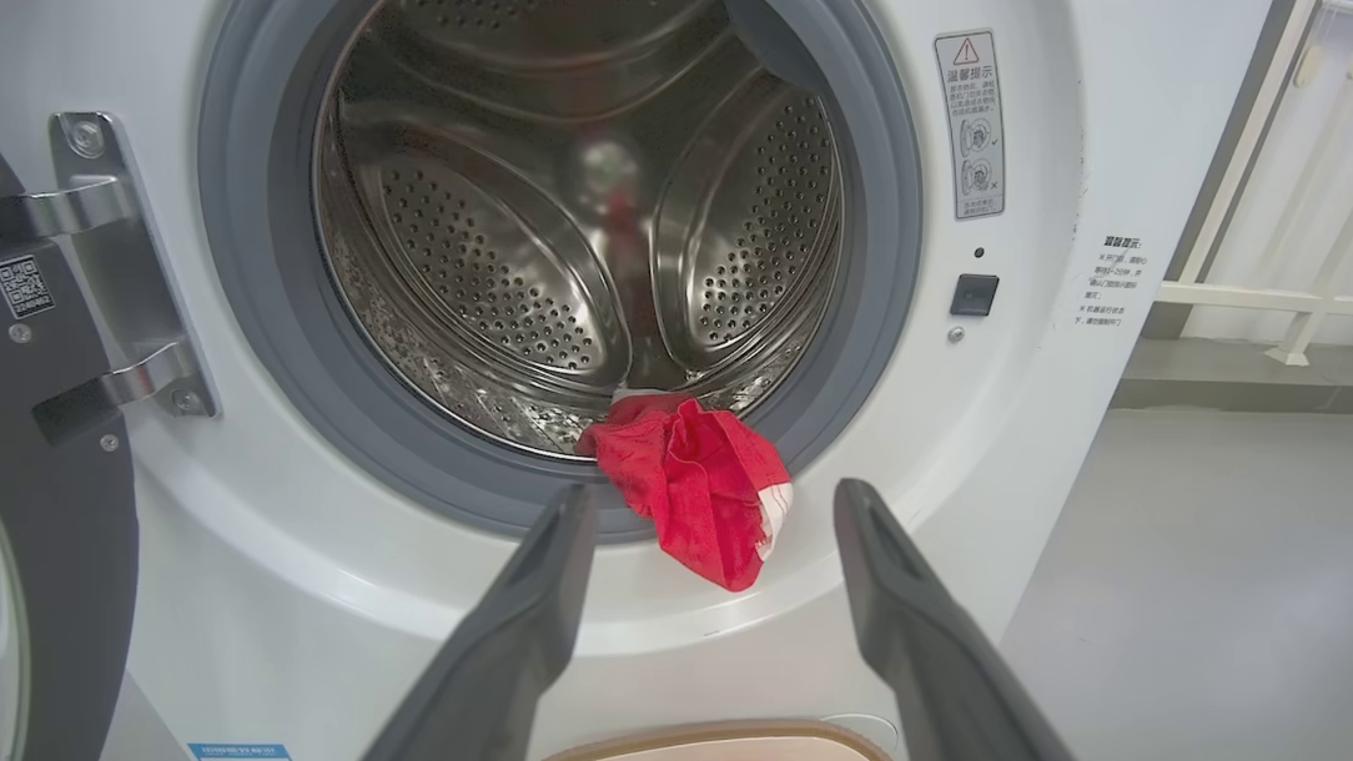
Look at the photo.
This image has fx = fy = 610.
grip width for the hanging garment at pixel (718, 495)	75 mm
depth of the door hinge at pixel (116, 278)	245 mm
